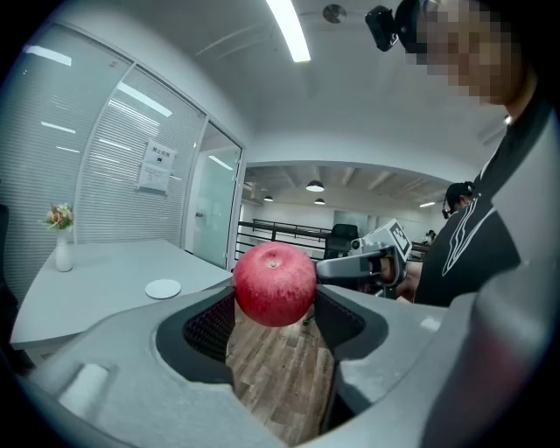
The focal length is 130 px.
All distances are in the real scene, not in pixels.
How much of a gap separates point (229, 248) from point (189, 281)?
181.6cm

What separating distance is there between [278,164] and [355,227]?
1687 mm

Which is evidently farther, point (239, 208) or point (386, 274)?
point (239, 208)

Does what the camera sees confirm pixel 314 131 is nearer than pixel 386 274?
No

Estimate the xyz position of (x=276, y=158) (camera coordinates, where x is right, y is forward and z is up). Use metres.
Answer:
(-0.047, 2.221, 1.136)

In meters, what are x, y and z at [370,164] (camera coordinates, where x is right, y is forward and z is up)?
(1.396, 1.700, 0.883)

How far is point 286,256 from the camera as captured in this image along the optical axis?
4.39 inches

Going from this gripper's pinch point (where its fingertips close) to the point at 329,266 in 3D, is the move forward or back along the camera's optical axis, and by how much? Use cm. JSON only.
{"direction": "forward", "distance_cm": 5.0}

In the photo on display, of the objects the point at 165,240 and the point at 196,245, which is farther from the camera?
the point at 196,245

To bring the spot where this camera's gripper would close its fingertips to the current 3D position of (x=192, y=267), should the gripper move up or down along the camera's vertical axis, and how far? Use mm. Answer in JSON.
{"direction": "down", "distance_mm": 228}

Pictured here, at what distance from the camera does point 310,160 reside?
6.624ft

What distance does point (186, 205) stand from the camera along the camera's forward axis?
1395 mm

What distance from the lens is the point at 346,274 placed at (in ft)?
0.509

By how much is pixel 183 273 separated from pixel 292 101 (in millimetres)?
3255

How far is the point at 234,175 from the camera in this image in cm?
226.8

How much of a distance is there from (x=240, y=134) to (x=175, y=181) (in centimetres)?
147.0

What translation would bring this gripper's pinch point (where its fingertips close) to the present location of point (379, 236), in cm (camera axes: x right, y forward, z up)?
(17.8, 10.2, 2.7)

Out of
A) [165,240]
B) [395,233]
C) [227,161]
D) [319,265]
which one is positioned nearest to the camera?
[319,265]

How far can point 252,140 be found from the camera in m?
2.416

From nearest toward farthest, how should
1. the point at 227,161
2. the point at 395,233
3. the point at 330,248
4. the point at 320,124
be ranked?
the point at 395,233, the point at 330,248, the point at 320,124, the point at 227,161

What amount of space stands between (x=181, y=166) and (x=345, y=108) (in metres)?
2.775

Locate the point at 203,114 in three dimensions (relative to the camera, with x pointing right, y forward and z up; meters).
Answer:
(-1.007, 1.311, 1.435)

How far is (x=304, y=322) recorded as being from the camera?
125.1 centimetres

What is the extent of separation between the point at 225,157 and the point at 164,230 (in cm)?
176.6

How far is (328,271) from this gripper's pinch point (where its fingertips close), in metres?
0.073

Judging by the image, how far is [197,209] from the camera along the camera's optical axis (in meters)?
2.453

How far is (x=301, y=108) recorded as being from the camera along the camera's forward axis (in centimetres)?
208.4
